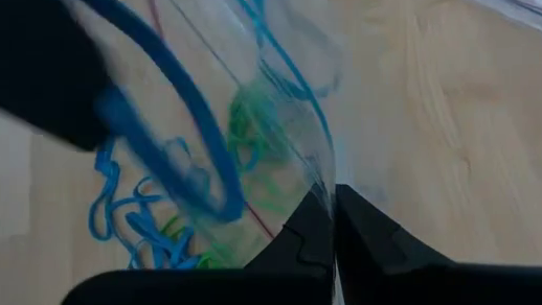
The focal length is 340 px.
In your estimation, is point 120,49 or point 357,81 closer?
point 357,81

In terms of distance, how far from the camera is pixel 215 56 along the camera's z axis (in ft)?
1.07

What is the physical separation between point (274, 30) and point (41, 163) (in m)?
0.26

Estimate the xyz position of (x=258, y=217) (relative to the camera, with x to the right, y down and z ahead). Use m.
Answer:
(-0.009, 0.053, 0.281)

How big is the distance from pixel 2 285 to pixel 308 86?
1.069 ft

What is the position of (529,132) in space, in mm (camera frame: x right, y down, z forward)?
(198, -15, 244)

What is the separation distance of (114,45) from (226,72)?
0.13 meters

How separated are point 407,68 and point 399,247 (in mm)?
250

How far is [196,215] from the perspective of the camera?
29.5 centimetres

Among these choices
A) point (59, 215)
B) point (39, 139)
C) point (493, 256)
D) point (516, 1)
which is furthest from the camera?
point (39, 139)

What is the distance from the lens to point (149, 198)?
308 millimetres

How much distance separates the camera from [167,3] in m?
0.35

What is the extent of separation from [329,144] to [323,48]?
0.09 meters

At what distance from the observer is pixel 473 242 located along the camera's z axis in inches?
9.36

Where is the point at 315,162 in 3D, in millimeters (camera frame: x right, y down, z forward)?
(37, 8, 279)

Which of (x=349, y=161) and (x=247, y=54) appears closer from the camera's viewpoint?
(x=349, y=161)

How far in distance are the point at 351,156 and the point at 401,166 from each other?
0.04 meters

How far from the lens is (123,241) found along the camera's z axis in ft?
1.00

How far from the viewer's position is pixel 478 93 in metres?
0.26

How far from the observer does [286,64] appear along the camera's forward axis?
12.05 inches

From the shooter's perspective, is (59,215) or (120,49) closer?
(59,215)

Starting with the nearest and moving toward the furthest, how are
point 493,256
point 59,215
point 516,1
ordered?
point 493,256
point 516,1
point 59,215

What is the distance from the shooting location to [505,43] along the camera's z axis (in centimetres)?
26.2
